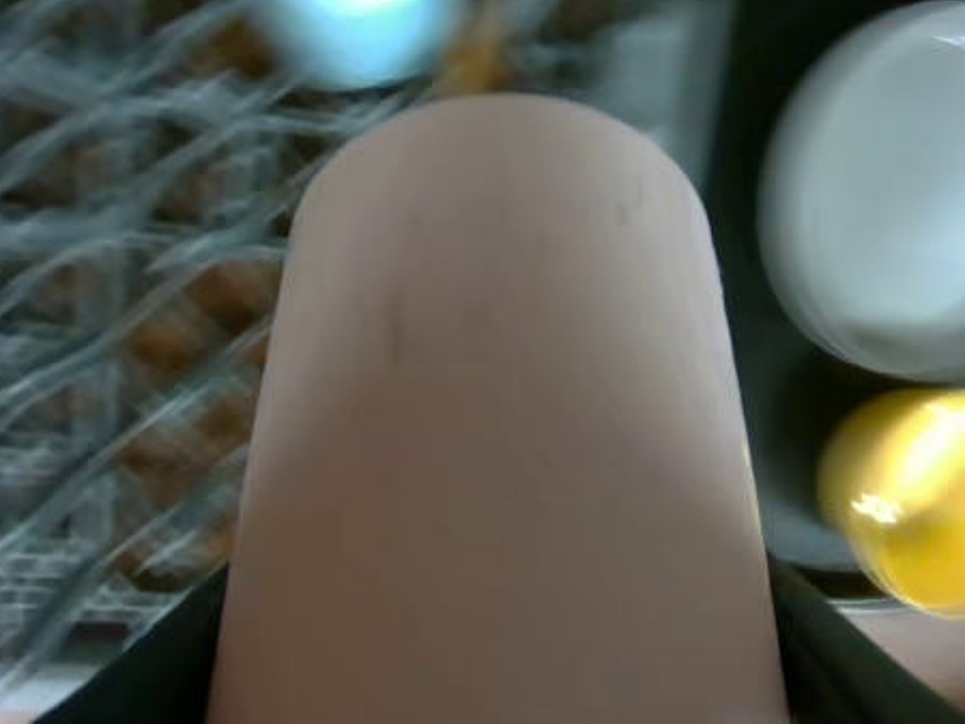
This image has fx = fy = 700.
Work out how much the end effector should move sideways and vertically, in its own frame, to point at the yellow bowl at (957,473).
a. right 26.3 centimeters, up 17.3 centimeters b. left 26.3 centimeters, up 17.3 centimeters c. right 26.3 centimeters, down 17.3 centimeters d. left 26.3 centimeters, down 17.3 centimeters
c
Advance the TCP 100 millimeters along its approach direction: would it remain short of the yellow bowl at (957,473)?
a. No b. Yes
b
